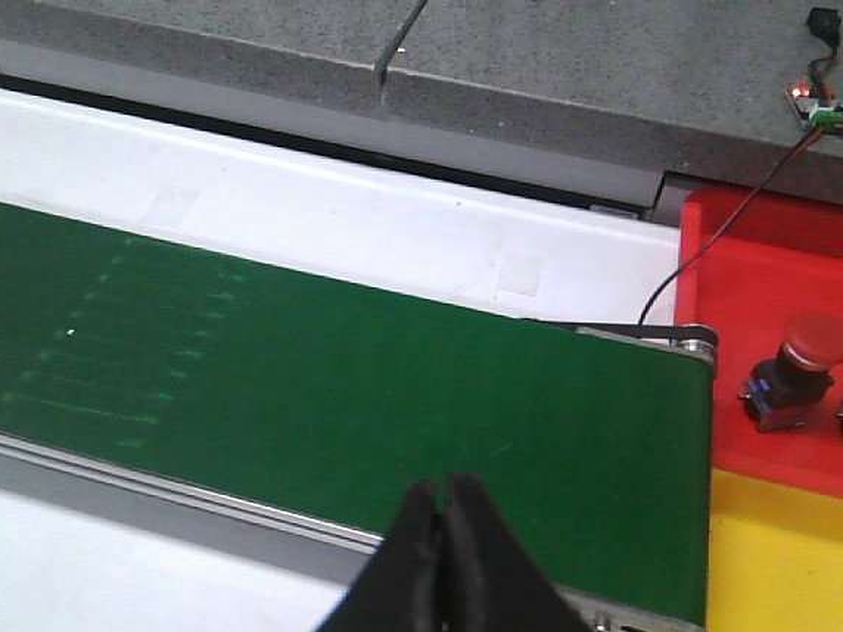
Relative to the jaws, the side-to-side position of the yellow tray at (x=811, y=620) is 19.0 cm to the right.
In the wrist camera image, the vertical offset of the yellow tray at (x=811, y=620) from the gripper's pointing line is 19.8 cm down.
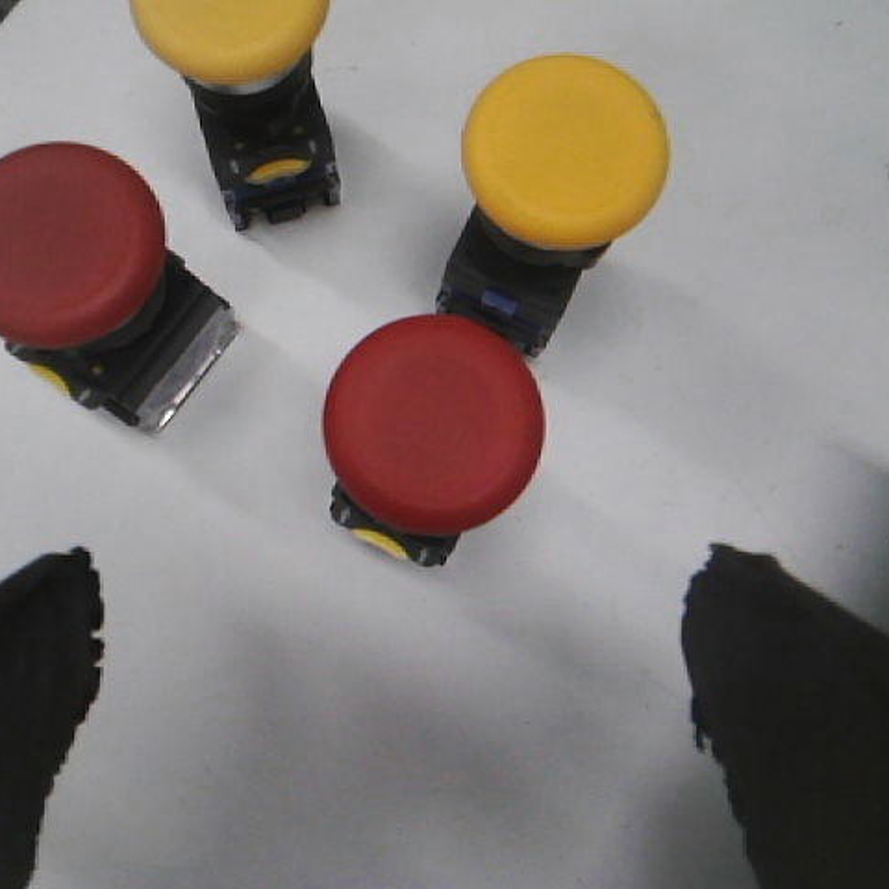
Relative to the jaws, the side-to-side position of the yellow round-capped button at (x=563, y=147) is 3.1 cm to the right.
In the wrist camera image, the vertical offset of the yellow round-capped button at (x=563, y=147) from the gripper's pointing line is 5.8 cm up.
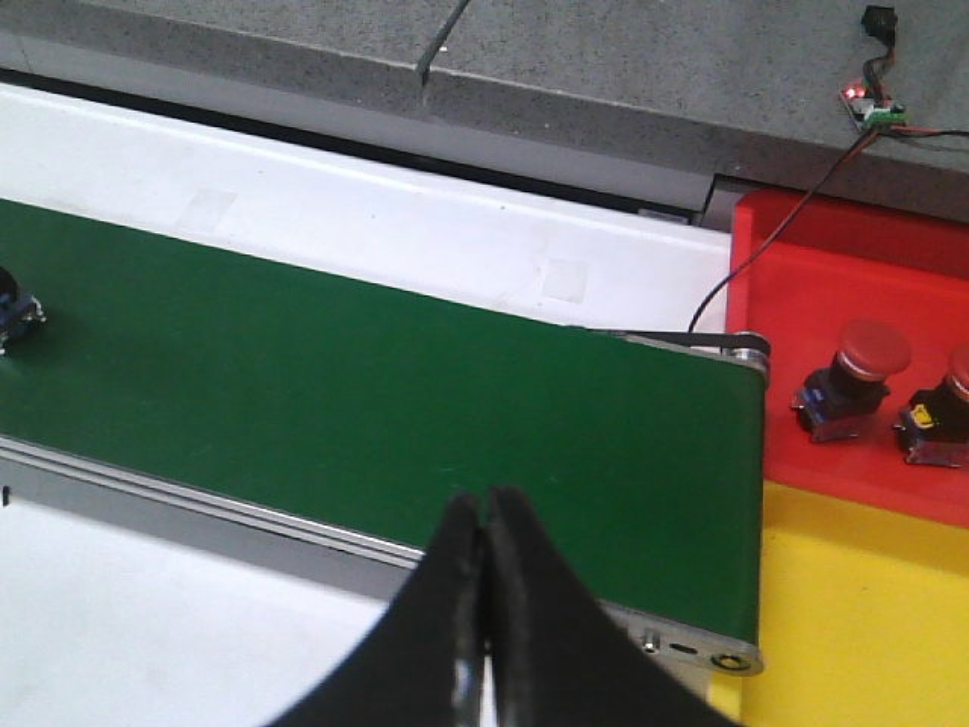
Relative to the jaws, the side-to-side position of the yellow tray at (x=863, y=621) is 19.4 cm to the right.
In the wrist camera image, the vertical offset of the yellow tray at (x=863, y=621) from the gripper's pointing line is 19.4 cm down.
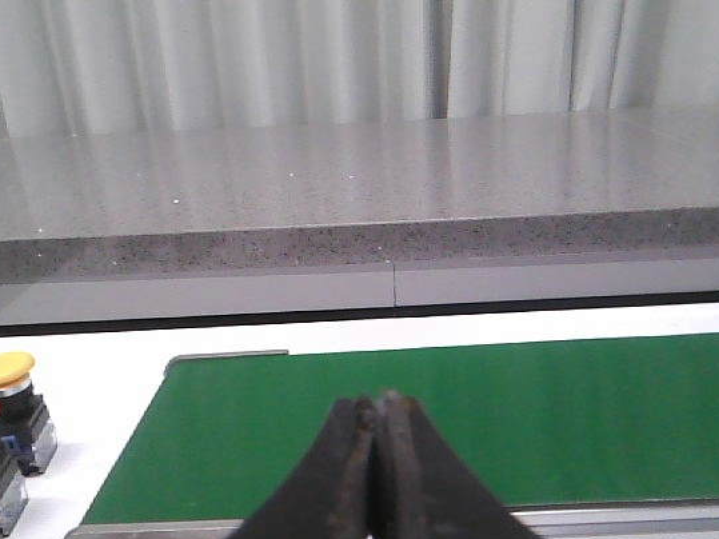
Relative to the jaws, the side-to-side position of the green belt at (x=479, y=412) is 6.0 cm to the right.
